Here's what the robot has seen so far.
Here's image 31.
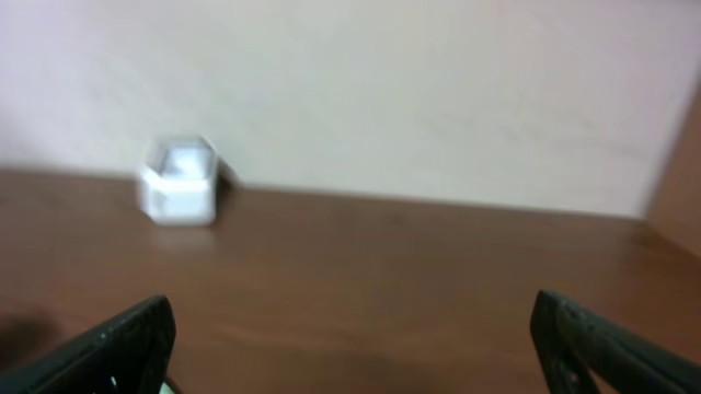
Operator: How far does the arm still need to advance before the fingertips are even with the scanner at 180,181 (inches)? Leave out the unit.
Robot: 14.1
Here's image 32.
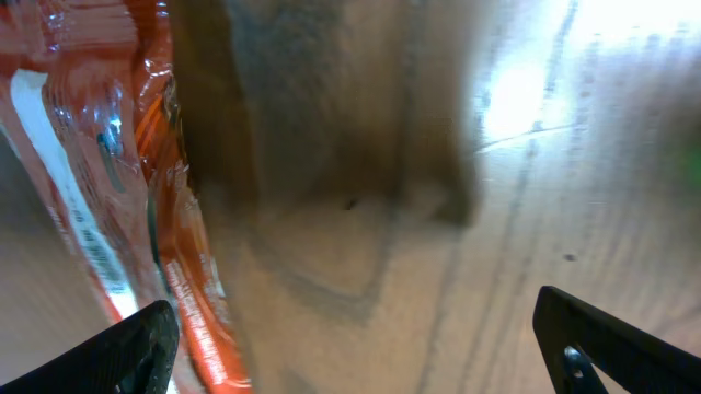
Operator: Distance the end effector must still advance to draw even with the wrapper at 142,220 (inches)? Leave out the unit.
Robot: 0.6
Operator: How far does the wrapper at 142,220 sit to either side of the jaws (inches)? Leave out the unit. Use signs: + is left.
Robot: +2.3
